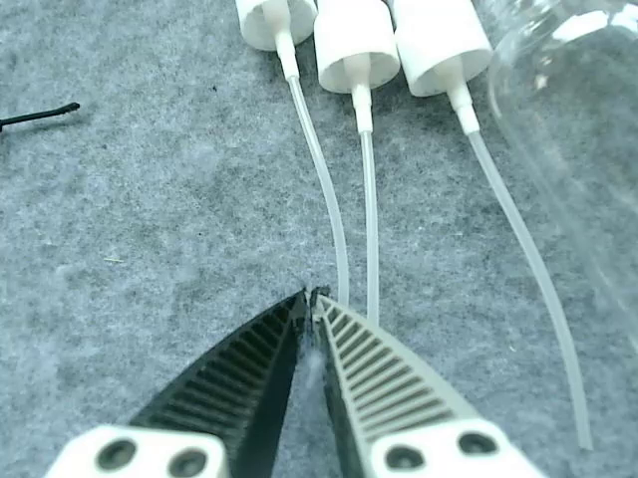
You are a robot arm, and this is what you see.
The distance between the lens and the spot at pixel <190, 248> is 145 millimetres.
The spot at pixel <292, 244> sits 139 millimetres from the camera.
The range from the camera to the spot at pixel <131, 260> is 149 millimetres.
